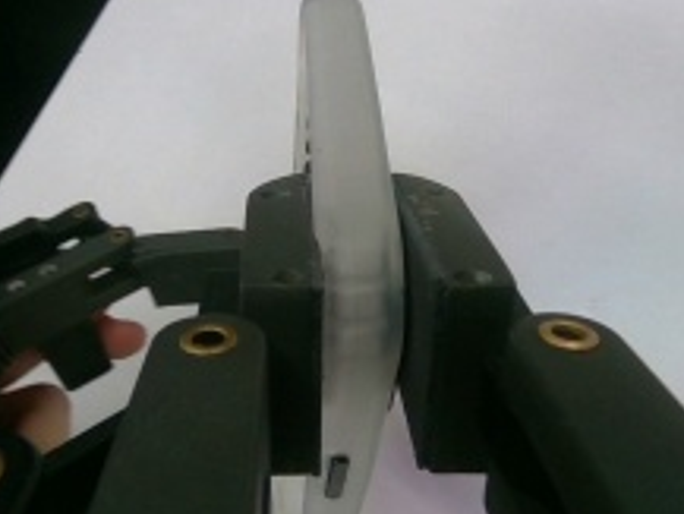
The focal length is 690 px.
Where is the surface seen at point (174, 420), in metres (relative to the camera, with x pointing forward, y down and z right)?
(0.061, 0.015, -0.015)

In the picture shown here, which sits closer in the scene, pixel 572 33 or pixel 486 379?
pixel 486 379

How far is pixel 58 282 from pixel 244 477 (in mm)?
161

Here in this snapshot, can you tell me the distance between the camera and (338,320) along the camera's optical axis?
0.282 ft

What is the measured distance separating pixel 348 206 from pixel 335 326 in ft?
0.06

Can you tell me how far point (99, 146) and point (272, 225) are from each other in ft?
1.18

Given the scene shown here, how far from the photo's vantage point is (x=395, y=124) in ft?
0.96

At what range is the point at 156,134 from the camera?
38.8cm

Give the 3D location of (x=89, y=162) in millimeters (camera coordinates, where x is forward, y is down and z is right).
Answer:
(415, -59, -157)

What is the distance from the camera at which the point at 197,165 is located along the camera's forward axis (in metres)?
0.36

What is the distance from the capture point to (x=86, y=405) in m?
0.34

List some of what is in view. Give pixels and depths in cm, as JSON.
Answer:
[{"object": "thin frosted case", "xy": [335, 187], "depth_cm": 9.7}]

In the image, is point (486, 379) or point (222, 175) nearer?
point (486, 379)

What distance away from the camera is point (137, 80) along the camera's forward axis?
41.8 centimetres

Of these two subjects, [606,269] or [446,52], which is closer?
[606,269]

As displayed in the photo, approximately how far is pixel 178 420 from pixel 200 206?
0.961 feet

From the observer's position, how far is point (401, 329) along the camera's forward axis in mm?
88

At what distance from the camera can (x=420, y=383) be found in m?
0.08
